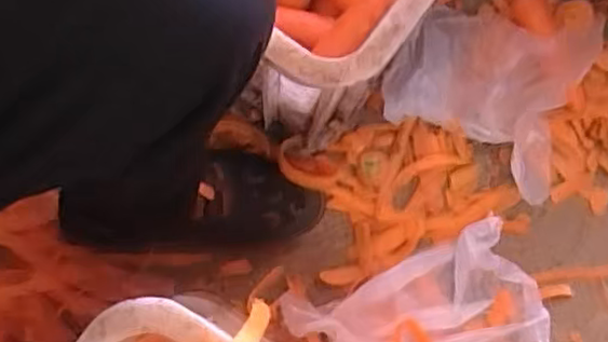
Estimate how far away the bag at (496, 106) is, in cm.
67.6
